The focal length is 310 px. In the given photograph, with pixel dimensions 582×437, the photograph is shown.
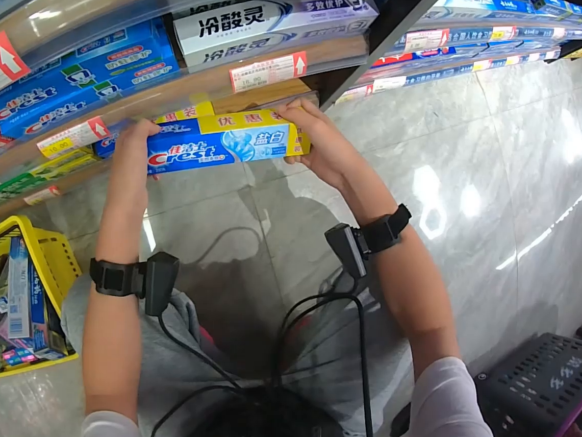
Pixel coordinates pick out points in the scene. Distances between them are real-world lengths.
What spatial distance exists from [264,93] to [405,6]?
345mm

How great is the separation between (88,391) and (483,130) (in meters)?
1.08

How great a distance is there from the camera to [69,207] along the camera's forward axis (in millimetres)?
588

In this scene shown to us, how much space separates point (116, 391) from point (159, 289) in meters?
0.13

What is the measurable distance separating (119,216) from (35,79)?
0.16 meters

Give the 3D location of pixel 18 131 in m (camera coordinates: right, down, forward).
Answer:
(-0.296, -0.093, 0.239)

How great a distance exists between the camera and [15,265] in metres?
0.42

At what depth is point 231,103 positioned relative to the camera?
548 millimetres

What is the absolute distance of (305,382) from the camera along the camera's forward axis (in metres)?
0.43

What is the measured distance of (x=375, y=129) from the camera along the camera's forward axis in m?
0.73

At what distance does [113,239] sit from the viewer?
0.927 ft

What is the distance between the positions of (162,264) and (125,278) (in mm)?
42

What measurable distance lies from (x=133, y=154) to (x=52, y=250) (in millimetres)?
396

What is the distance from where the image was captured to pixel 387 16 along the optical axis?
298 millimetres

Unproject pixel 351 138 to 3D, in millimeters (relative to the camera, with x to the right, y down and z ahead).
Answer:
(147, -183, 718)

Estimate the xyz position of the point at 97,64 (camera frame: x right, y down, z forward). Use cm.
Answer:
(-16.5, -13.6, 21.2)

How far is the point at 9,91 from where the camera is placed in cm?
18.1

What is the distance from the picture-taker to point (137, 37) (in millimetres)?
205
